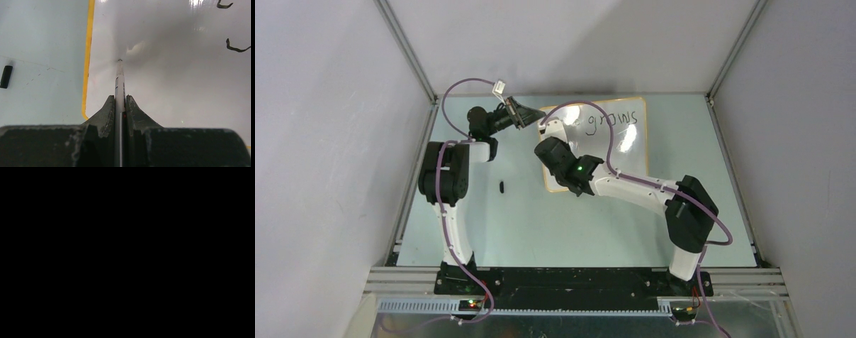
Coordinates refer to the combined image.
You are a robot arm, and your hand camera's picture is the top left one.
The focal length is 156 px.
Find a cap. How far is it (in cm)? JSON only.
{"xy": [5, 76], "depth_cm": 27.6}
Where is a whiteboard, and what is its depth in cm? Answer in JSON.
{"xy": [191, 77], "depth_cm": 19.8}
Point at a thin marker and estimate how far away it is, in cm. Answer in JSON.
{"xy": [119, 82], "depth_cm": 15.9}
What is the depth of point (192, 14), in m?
0.154
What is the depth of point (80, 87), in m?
0.294
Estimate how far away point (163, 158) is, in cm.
3.1
